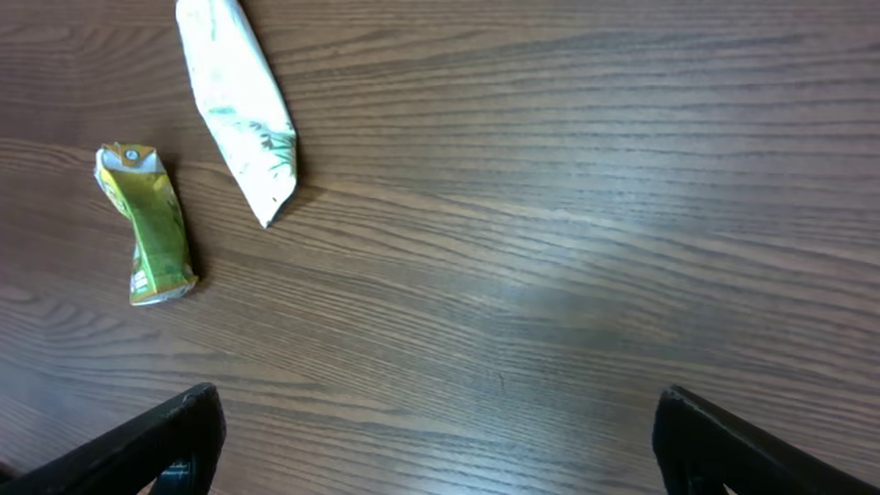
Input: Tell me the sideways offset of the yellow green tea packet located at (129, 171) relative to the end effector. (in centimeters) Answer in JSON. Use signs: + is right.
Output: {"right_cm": -26.0}
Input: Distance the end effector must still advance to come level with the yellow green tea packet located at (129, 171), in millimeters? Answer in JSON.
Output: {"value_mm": 291}
